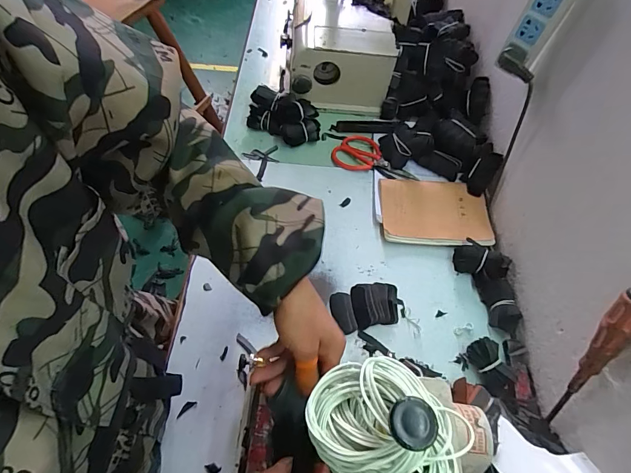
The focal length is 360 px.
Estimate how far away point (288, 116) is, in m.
0.750
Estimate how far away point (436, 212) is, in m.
0.676
